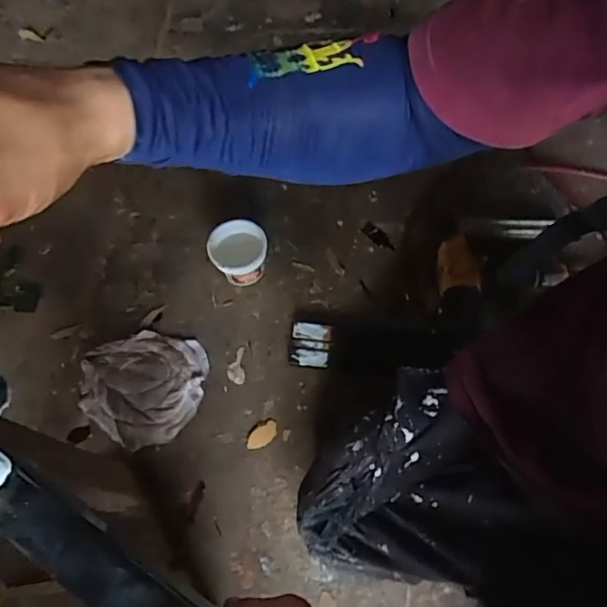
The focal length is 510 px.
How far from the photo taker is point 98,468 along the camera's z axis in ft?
1.900

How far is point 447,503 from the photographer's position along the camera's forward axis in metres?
0.490

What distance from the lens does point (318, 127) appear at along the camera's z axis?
1.059 ft

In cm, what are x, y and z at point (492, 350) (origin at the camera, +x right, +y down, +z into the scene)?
(18.6, 4.7, 50.6)

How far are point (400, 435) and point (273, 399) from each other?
29.1 cm

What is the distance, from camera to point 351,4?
3.801 ft

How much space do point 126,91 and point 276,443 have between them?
1.979ft

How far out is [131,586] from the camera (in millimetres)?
265

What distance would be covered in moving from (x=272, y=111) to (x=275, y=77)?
19 millimetres

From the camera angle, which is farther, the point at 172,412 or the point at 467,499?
the point at 172,412

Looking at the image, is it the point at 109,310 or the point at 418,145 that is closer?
the point at 418,145

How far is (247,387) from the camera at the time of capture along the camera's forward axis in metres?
0.798

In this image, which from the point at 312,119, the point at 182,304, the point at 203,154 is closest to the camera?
the point at 203,154

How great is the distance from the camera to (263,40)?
3.652 feet

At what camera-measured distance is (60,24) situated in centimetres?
115.5

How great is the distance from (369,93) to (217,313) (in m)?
0.564

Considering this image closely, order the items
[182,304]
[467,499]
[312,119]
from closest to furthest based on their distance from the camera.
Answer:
[312,119], [467,499], [182,304]

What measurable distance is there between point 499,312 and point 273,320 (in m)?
0.352

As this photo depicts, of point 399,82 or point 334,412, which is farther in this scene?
point 334,412

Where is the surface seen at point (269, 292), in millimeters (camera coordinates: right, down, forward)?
(-57, -19, 869)

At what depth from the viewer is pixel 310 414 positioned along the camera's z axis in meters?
0.771

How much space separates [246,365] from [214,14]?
2.788 feet

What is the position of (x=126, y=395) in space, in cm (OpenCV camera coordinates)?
(-27.2, 14.0, 78.7)
